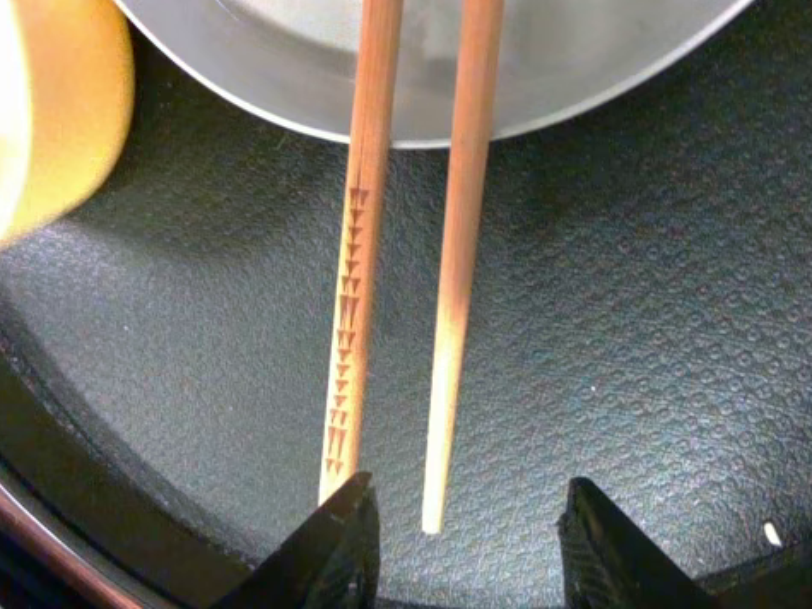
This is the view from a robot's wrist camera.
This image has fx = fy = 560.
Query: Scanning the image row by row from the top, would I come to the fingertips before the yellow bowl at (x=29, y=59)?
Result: No.
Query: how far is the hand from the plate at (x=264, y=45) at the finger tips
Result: That's about 11.9 cm.
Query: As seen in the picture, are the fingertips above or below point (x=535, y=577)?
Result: The fingertips appear above point (x=535, y=577) in the picture.
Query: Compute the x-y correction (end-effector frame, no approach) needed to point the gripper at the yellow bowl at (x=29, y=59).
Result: About 9.1 cm left and 6.9 cm up.
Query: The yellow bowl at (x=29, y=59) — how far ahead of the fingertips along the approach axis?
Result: Roughly 5.2 cm.
